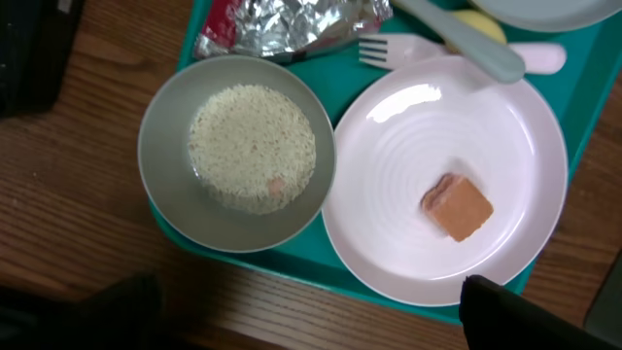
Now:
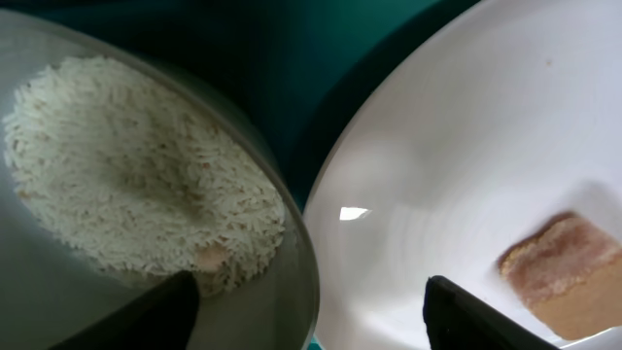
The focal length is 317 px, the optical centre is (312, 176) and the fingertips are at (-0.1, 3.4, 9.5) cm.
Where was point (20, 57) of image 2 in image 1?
[219, 81]
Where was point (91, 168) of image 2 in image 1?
[232, 132]
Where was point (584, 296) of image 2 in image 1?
[454, 204]
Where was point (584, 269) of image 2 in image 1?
[452, 189]
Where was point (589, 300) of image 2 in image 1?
[457, 208]
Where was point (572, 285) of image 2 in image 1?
[448, 197]
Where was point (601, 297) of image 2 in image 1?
[461, 205]
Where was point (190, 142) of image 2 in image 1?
[280, 121]
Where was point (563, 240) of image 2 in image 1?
[446, 184]
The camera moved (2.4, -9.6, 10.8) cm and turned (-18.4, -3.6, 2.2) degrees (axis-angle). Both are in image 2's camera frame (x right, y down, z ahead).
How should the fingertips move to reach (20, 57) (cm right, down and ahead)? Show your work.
Match in image 1: (219, 81)
Lens distortion: small
With the camera's turn undone = (219, 81) rotated by (18.4, 3.6, -2.2) degrees = (221, -39)
Shift in x = 221 - 20 = 201 px
Pixels from centre = 221 - 312 = -91 px
Depth = (focal length × move right - pixels from centre × move ahead) / shift = (317 × 2.4 - (-91) × 10.8) / 201 = (760.8 - (-982.8)) / 201 = 1743.6 / 201 = 8.7 cm
Right of the camera = (x - centre x) × depth / focal length = (20 - 312) × 8.7 / 317 = -8.0 cm
Down from the camera = (y - centre y) × depth / focal length = (57 - 176) × 8.7 / 317 = -3.3 cm
Offset = (right, down, depth) - fingertips = (-8.0, -3.3, 8.7) - (-0.1, 3.4, 9.5) = (-7.9, -6.7, -0.8) cm
Between the fingers? no
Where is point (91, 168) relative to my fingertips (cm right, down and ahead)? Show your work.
Match in image 1: (232, 132)
Lens distortion: small
With the camera's turn undone = (232, 132) rotated by (18.4, 3.6, -2.2) degrees = (242, 24)
Shift in x = 242 - 91 = 151 px
Pixels from centre = 242 - 312 = -70 px
Depth = (focal length × move right - pixels from centre × move ahead) / shift = (317 × 2.4 - (-70) × 10.8) / 151 = (760.8 - (-756)) / 151 = 1516.8 / 151 = 10.0 cm
Right of the camera = (x - centre x) × depth / focal length = (91 - 312) × 10.0 / 317 = -7.0 cm
Down from the camera = (y - centre y) × depth / focal length = (168 - 176) × 10.0 / 317 = -0.3 cm
Offset = (right, down, depth) - fingertips = (-7.0, -0.3, 10.0) - (-0.1, 3.4, 9.5) = (-6.9, -3.7, 0.5) cm
Between the fingers? no
